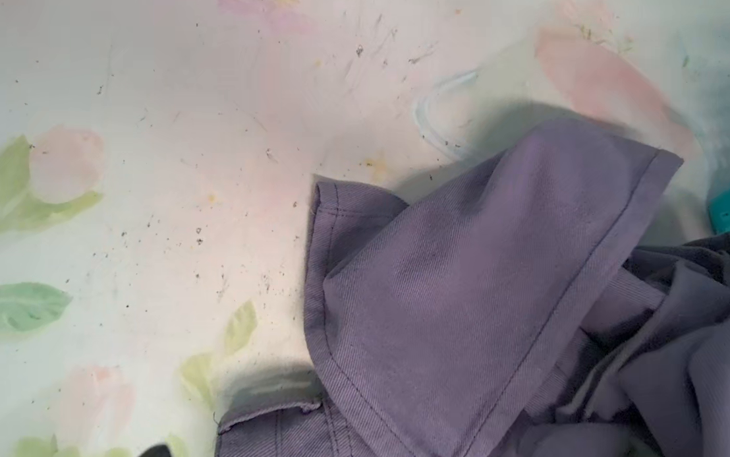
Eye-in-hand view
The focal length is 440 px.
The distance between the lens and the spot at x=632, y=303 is 24.1 cm.
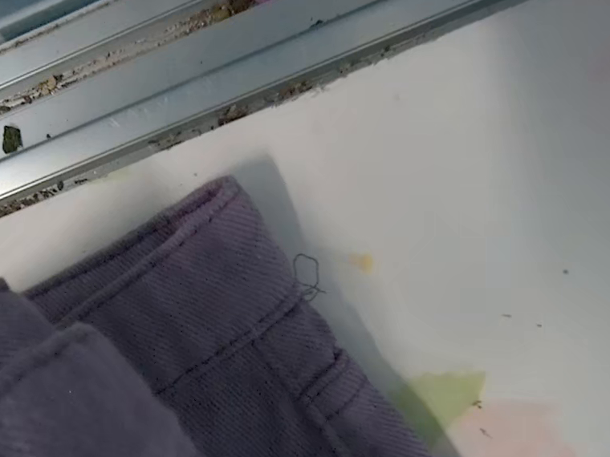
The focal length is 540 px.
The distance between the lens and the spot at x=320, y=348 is 15.5 cm.
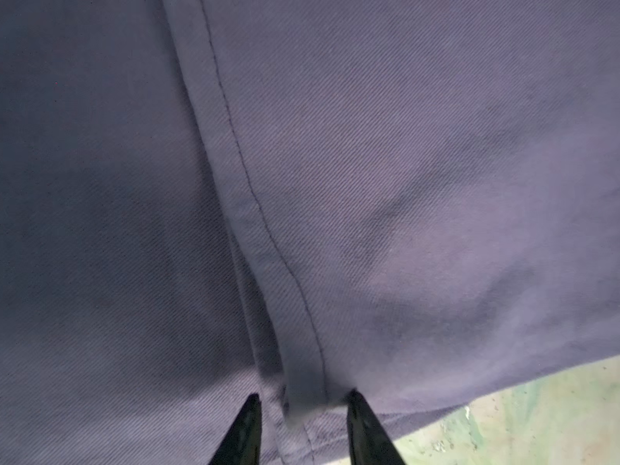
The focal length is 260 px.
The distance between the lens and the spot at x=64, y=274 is 9.4 cm.
